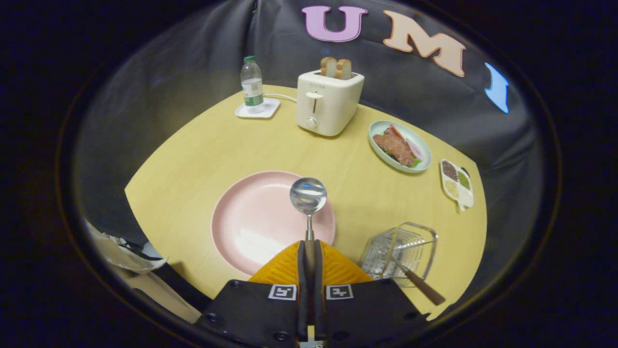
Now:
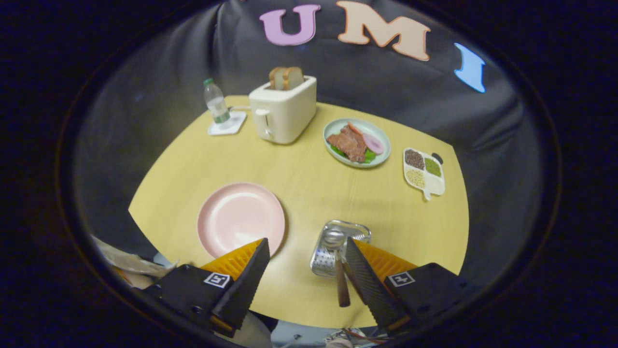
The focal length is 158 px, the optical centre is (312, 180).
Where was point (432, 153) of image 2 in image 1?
[461, 167]
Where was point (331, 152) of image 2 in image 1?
[379, 151]
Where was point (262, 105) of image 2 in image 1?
[314, 88]
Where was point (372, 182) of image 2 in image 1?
[416, 188]
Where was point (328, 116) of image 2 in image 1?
[367, 116]
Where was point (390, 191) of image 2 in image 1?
[431, 198]
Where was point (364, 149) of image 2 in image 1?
[410, 153]
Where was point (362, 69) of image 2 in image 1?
[403, 76]
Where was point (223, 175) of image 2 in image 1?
[252, 161]
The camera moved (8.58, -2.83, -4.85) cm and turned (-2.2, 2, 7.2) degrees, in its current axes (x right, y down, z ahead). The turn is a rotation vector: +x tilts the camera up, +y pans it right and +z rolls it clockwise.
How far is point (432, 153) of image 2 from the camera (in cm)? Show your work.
In image 1: (461, 167)
Lens distortion: too large to triangulate
Estimated depth ≈ 44.5 cm
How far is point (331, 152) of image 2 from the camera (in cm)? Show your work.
In image 1: (379, 151)
Lens distortion: too large to triangulate
Estimated depth ≈ 39.9 cm
